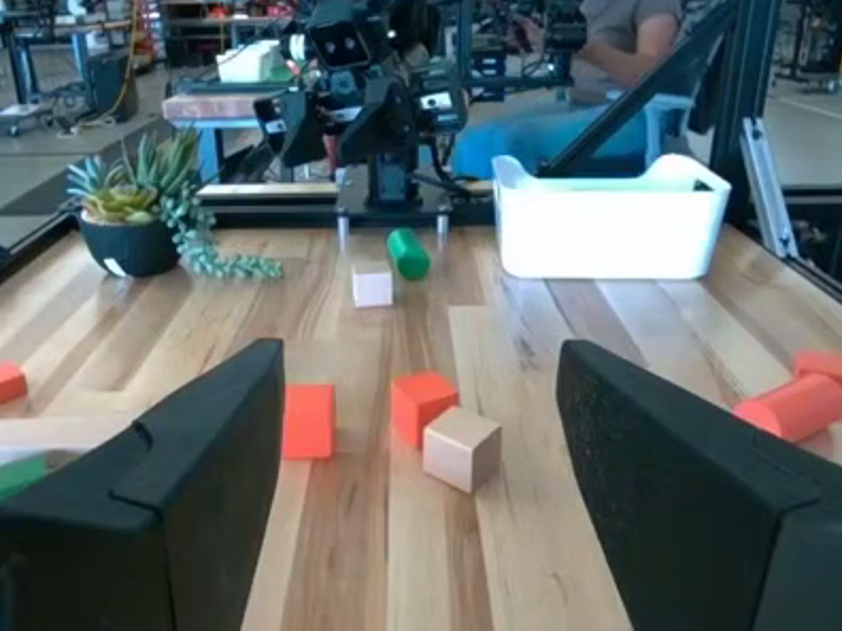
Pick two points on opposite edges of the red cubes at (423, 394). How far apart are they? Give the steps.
True span ≈ 4.2 cm
Edges: (394, 430), (440, 374)
Span in the image = sqrt((440 - 394)^2 + (430 - 374)^2) = 72 px
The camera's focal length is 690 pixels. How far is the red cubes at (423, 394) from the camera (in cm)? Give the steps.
Distance = focal length * true span / span in the image = 690 * 4.2 / 72 = 40.2 cm
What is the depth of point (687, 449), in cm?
7.2
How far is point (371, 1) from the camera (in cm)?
55.5
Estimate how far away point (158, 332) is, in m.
0.54
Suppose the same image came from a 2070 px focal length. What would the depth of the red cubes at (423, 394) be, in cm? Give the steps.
Distance = focal length * true span / span in the image = 2070 * 4.2 / 72 = 120.8 cm
